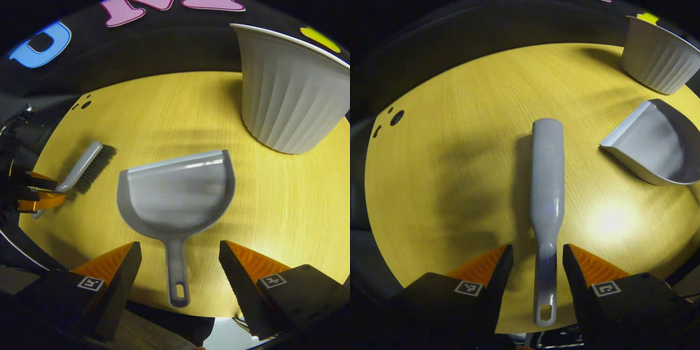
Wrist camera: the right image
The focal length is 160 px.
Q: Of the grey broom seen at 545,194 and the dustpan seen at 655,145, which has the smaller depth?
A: grey broom
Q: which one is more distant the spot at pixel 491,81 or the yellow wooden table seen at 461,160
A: spot at pixel 491,81
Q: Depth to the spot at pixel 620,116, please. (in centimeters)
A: 20.6
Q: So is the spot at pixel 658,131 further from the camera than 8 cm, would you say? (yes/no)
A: Yes
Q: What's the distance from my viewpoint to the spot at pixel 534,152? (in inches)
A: 5.5
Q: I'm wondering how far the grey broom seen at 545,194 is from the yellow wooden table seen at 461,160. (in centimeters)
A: 13.5
